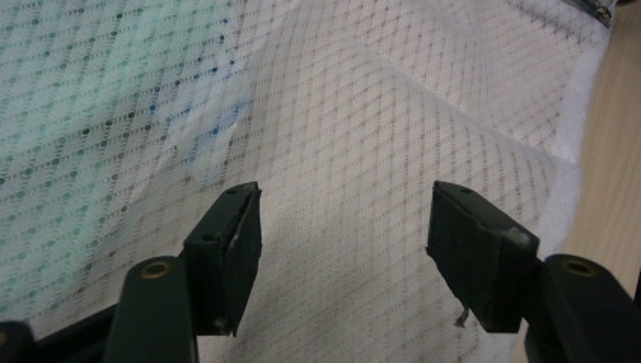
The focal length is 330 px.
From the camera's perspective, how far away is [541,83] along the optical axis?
0.178m

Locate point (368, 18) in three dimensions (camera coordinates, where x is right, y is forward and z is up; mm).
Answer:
(26, 182, 91)

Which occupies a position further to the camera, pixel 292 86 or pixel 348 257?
pixel 292 86

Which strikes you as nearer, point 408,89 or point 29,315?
point 29,315

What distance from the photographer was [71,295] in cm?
11.8

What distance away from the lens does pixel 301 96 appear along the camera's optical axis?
0.159 metres

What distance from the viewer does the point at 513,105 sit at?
0.171 m

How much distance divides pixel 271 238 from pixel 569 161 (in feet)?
0.483

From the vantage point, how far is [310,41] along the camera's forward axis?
6.78 inches

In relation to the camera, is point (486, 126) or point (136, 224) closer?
point (136, 224)

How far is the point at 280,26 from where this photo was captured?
17.3cm

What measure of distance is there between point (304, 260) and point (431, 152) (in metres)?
0.078

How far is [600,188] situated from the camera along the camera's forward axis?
6.07 inches

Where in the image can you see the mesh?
(340, 114)

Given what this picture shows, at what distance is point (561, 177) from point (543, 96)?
0.048m

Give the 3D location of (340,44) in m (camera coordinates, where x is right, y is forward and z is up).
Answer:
(0.011, 0.174, 0.073)

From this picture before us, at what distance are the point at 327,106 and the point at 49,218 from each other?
12.4cm

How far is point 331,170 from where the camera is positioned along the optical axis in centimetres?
14.6
